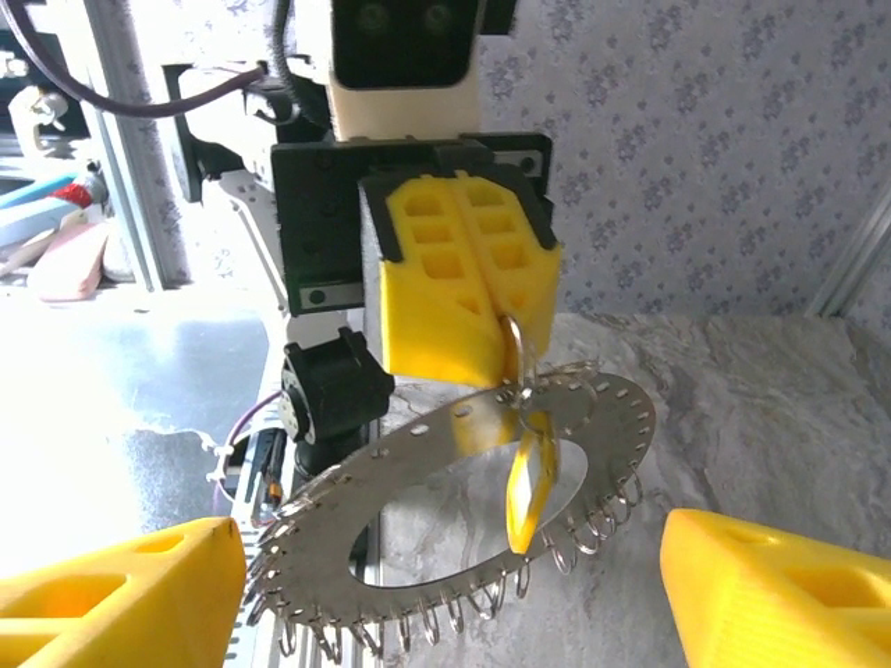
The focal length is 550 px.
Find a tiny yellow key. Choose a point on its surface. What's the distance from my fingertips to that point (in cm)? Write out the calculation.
Where the fingertips would meet: pixel (453, 540), depth ≈ 9.3 cm
Tiny yellow key: pixel (536, 462), depth ≈ 13.3 cm
Forward = object depth − fingertip depth = 13.3 − 9.3 = 4.0 cm
Right of the fingertips ≈ 2.1 cm
Down from the fingertips ≈ -0.4 cm
Straight-line distance = √(forward² + right² + down²) = √(4.0² + 2.1² + (-0.4)²) = 4.5 cm
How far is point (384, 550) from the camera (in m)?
0.463
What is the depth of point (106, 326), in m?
0.655
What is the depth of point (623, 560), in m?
0.475
